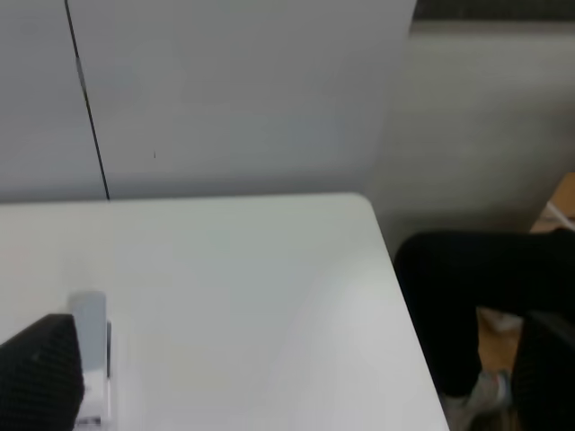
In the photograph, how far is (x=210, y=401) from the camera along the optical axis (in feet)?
1.927

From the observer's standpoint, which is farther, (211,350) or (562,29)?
(562,29)

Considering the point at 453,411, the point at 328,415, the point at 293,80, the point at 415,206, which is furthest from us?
the point at 453,411

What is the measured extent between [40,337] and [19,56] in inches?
24.12

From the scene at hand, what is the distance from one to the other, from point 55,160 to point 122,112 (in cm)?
12.1

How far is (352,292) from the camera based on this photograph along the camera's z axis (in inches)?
27.79

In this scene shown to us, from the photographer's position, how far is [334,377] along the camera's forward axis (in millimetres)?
620

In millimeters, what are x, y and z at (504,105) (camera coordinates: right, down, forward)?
(367, -190, 915)

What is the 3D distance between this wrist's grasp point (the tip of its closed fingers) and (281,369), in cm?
52.1

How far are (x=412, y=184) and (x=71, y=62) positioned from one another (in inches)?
24.88

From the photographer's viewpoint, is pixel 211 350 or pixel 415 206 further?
pixel 415 206

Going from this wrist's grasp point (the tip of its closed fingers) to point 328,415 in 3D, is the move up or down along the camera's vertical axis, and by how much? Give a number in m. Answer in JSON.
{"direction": "down", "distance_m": 0.182}

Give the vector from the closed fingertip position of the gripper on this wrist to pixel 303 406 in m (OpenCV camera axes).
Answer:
(0.015, 0.173, 0.473)

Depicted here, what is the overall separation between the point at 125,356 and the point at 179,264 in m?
0.141

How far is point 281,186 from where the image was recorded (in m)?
0.845

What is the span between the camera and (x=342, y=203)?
32.33 inches

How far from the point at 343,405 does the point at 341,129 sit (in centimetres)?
38.3

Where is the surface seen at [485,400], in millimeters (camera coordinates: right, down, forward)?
(446, 405, 1218)

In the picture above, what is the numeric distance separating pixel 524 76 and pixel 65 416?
3.024 ft

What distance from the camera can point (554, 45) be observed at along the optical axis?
84.9cm

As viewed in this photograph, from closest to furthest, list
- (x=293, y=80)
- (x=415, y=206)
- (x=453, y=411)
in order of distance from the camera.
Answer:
(x=293, y=80) < (x=415, y=206) < (x=453, y=411)

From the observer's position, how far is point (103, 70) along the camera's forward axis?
651 millimetres

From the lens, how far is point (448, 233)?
102.6cm

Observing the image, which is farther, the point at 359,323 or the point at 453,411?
the point at 453,411

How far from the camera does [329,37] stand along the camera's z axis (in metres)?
0.671

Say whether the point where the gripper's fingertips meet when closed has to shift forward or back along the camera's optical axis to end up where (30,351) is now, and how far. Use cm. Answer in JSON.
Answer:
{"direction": "back", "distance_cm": 2.2}

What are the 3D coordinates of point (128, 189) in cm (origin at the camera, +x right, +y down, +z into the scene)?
(-22.9, -4.3, 79.5)
